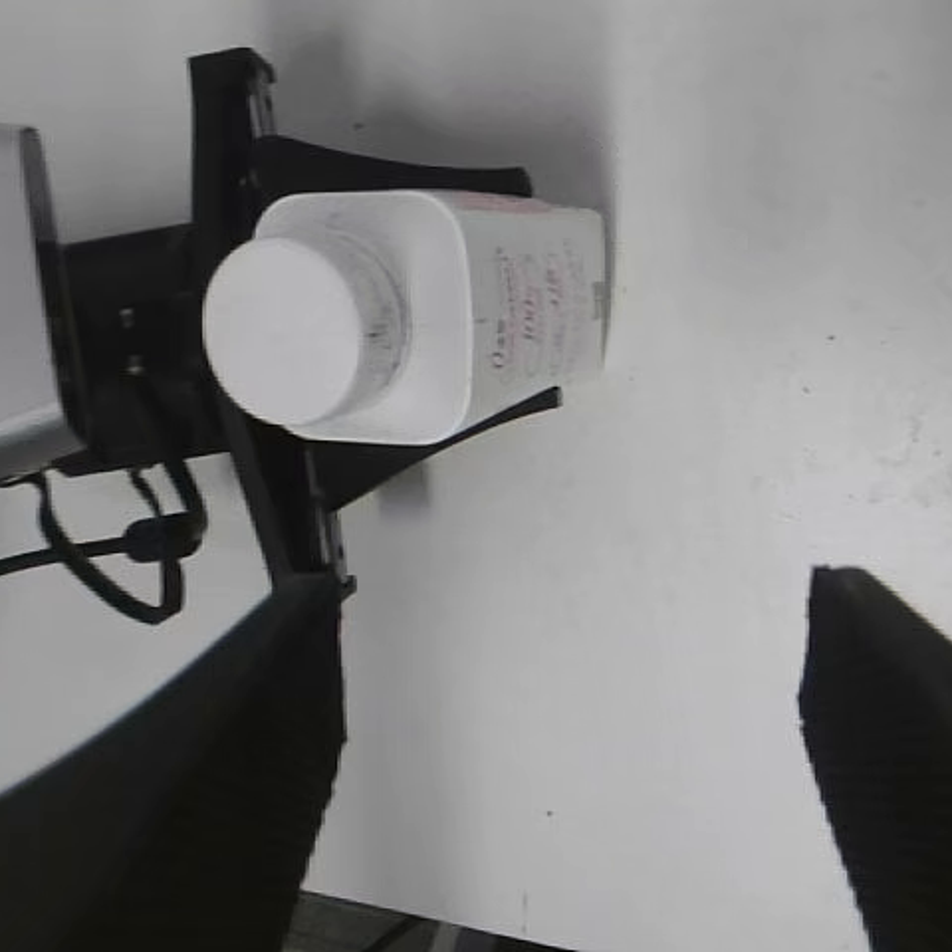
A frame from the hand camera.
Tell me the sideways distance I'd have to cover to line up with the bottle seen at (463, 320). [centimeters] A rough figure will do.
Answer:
Left 2 centimeters.
